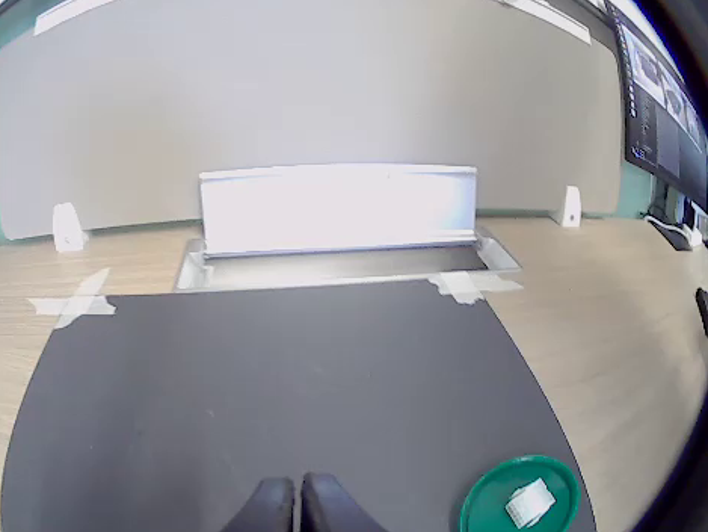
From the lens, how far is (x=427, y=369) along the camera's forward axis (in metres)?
0.293

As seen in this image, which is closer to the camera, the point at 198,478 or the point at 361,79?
the point at 198,478

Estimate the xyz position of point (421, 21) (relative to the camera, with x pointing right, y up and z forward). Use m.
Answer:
(0.088, 0.281, 0.402)

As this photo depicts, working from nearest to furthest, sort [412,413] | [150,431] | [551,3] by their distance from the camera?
[150,431], [412,413], [551,3]

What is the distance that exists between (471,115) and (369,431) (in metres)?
0.384

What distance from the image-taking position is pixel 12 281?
34.0 centimetres

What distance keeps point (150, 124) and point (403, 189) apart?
0.292 meters

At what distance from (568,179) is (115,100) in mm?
614

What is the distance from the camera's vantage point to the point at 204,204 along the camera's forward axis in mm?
435

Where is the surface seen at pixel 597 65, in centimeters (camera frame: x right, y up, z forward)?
(42.2, 32.4, 45.2)

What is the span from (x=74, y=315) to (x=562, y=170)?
629mm

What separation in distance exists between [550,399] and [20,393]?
15.93 inches

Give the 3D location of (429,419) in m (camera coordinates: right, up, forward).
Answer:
(0.050, -0.097, 0.250)

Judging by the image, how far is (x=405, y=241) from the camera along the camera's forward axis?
486 mm

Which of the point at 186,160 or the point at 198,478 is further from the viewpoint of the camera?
the point at 186,160

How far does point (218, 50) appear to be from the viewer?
37.8cm

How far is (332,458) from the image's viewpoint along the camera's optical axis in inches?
8.66

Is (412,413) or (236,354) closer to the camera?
(412,413)

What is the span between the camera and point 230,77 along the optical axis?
1.299 ft

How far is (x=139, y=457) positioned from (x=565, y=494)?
0.870 feet

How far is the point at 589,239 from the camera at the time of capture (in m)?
0.520

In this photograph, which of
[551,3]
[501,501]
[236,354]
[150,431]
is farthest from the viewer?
[551,3]

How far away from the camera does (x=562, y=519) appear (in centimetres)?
15.6
